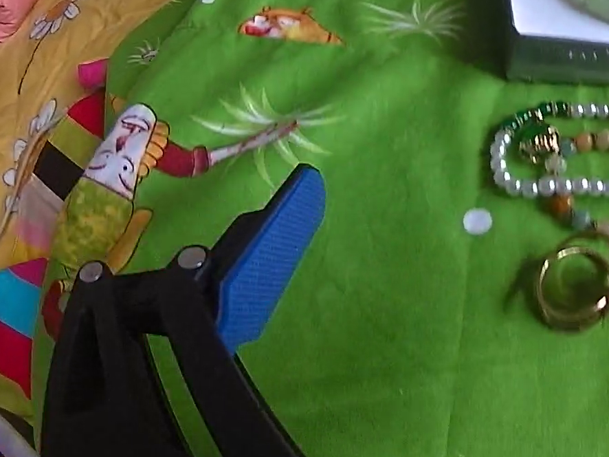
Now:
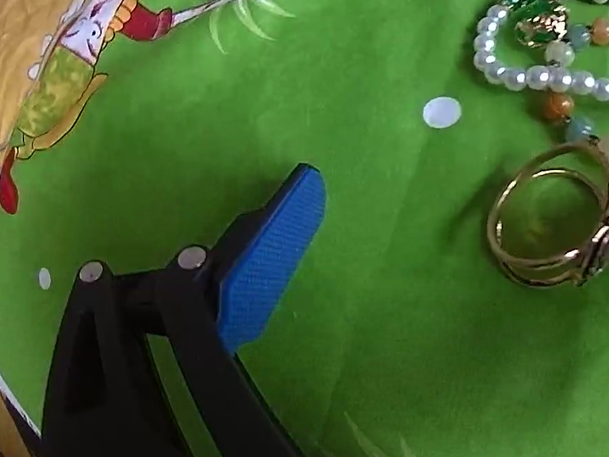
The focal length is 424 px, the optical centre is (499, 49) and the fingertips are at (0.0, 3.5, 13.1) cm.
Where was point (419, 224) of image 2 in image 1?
[481, 305]
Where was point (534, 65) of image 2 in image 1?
[541, 177]
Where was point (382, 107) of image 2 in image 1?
[429, 225]
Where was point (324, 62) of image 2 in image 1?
[371, 194]
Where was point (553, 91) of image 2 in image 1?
[559, 195]
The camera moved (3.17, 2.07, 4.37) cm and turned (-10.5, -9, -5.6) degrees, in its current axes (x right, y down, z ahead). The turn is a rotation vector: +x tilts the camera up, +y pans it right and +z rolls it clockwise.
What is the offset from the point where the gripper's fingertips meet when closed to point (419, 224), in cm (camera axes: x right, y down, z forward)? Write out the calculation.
Same point in image 1: (481, 305)
Lens distortion: large, but it mostly cancels out here
Without the rotation = (481, 305) rotated by (10.5, 9, 5.6) degrees = (527, 209)
Parallax in x = 527 - 419 = 108 px
Pixels from centre = 527 - 499 = 28 px
Depth = (focal length * move right - pixels from centre * move ahead) / parallax = (424 * 3.17 - 28 * 4.37) / 108 = (1344.08 - 122.36) / 108 = 1221.72 / 108 = 11.3 cm
Right of the camera ~ -2.3 cm
Down from the camera ~ 5.0 cm
Offset = (right, down, depth) - fingertips = (-2.3, 5.0, 11.3) - (0.0, 3.5, 13.1) = (-2.3, 1.5, -1.8) cm
Between the fingers? maybe
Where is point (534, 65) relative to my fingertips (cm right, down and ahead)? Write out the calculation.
Same point in image 1: (541, 177)
Lens distortion: small
Without the rotation = (541, 177) rotated by (10.5, 9, 5.6) degrees = (598, 105)
Parallax in x = 598 - 534 = 64 px
Pixels from centre = 598 - 499 = 99 px
Depth = (focal length * move right - pixels from centre * move ahead) / parallax = (424 * 3.17 - 99 * 4.37) / 64 = (1344.08 - 432.63) / 64 = 911.45 / 64 = 14.2 cm
Right of the camera = (x - centre x) * depth / focal length = (534 - 499) * 14.2 / 424 = 1.2 cm
Down from the camera = (y - centre y) * depth / focal length = (65 - 49) * 14.2 / 424 = 0.5 cm
Offset = (right, down, depth) - fingertips = (1.2, 0.5, 14.2) - (0.0, 3.5, 13.1) = (1.2, -3.0, 1.1) cm
Between the fingers? no
